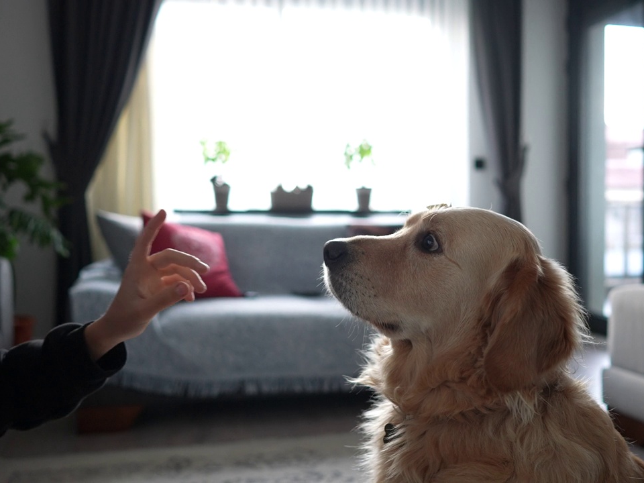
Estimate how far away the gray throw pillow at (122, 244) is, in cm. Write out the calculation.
Endpoints: (121, 214), (121, 271)
Actual span ≈ 28.2 cm
Span in pixels = 271 − 214 = 57 px
Focal length ≈ 600 px
Depth = focal length × actual span / span in pixels = 600 × 28.2 / 57 = 296.8 cm
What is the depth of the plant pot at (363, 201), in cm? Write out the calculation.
Endpoints: (363, 186), (363, 214)
Actual span ≈ 18.6 cm
Span in pixels = 214 − 186 = 28 px
Depth = focal length × actual span / span in pixels = 600 × 18.6 / 28 = 398.6 cm
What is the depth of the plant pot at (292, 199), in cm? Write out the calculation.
Endpoints: (270, 199), (312, 199)
Actual span ≈ 26.4 cm
Span in pixels = 312 − 270 = 42 px
Depth = focal length × actual span / span in pixels = 600 × 26.4 / 42 = 377.1 cm
